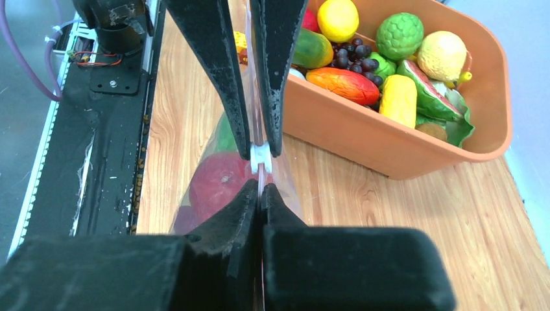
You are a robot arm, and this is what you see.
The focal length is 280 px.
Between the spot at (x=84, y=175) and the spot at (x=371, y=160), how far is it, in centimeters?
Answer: 42.4 centimeters.
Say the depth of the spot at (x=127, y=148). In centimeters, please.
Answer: 41.6 centimeters.
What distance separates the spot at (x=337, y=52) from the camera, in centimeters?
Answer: 47.6 centimeters.
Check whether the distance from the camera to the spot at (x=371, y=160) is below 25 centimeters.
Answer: No.
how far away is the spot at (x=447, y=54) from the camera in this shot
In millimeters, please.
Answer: 442 millimeters.
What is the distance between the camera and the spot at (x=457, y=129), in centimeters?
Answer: 40.7 centimeters.
